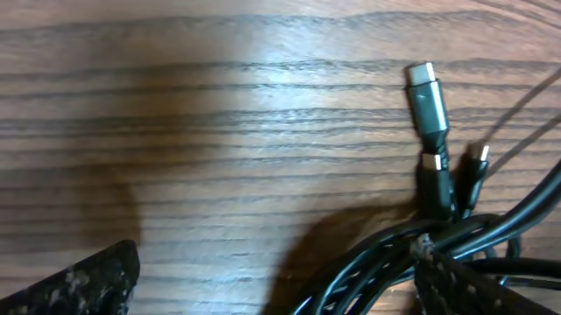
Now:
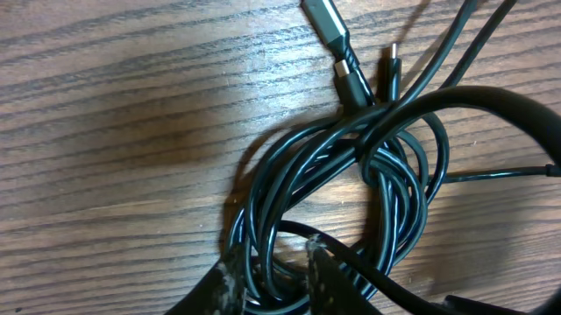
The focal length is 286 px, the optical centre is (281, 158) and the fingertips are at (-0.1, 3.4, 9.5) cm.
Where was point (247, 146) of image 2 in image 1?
[311, 222]
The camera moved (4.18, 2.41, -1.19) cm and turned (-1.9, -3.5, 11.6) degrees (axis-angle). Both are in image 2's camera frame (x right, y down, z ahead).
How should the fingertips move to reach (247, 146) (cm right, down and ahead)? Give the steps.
Match in image 1: (311, 222)
Lens distortion: small
Without the rotation = (311, 222) rotated by (1.9, 3.5, -11.6) degrees = (340, 204)
Parallax in x = 340 - 247 = 93 px
Pixels from centre = 340 - 281 = 59 px
Depth = (focal length · move right - pixels from centre · move ahead) / parallax = (286 · 4.18 - 59 · (-1.19)) / 93 = (1195.48 - (-70.21)) / 93 = 1265.69 / 93 = 13.6 cm
Right of the camera = (x - centre x) · depth / focal length = (247 - 281) · 13.6 / 286 = -1.6 cm
Down from the camera = (y - centre y) · depth / focal length = (146 - 158) · 13.6 / 286 = -0.6 cm
Offset = (right, down, depth) - fingertips = (-1.6, -0.6, 13.6) - (-0.1, 3.4, 9.5) = (-1.5, -4.0, 4.1) cm
Between the fingers? no
